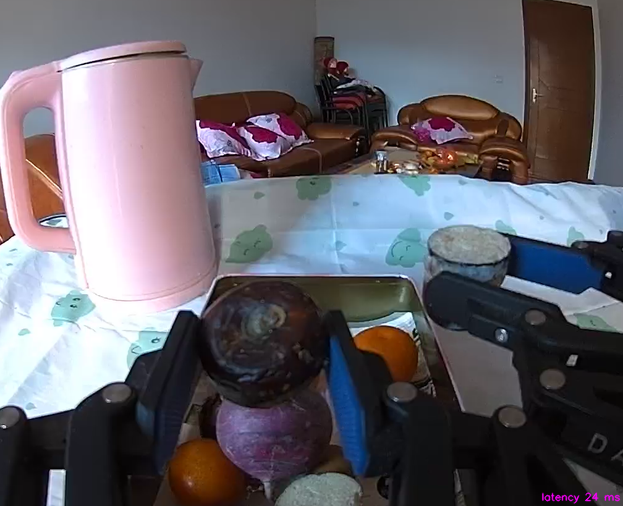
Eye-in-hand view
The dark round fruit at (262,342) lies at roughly 3.9 inches from the camera.
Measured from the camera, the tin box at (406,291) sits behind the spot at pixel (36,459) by 8.5 inches.
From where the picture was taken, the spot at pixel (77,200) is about 10.5 inches away.
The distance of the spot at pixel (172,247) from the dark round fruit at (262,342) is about 9.3 inches.
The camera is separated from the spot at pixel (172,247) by 12.2 inches.
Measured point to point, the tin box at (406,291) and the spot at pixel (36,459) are 9.9 inches apart.
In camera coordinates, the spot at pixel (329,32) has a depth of 165.0 inches.
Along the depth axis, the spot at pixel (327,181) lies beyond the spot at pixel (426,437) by 15.7 inches.
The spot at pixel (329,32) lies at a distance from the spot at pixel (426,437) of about 196.4 inches.
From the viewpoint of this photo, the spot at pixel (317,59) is 170.1 inches away.
